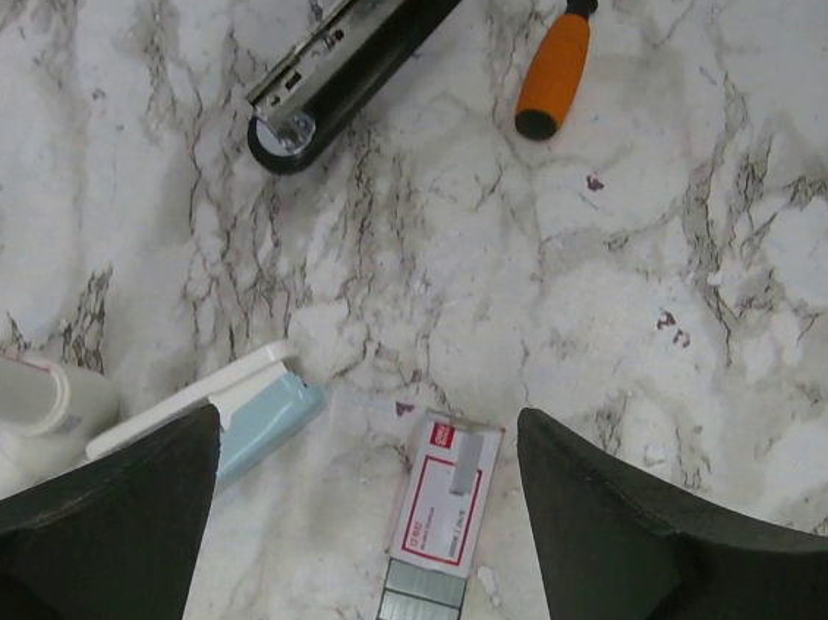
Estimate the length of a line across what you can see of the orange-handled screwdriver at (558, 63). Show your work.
Actual span ≈ 2.5 cm
Endpoints: (535, 55), (582, 72)
Apparent span = √((582 - 535)² + (72 - 55)²) = 50 px
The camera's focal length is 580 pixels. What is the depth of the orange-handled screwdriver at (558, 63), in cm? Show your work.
Distance from the camera = focal length × actual span / apparent span = 580 × 2.5 / 50 = 29.0 cm
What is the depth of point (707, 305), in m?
0.28
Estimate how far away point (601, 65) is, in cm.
31.0
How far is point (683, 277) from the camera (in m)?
0.29
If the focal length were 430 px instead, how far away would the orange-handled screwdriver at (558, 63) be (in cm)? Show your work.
Distance from the camera = focal length × actual span / apparent span = 430 × 2.5 / 50 = 21.5 cm
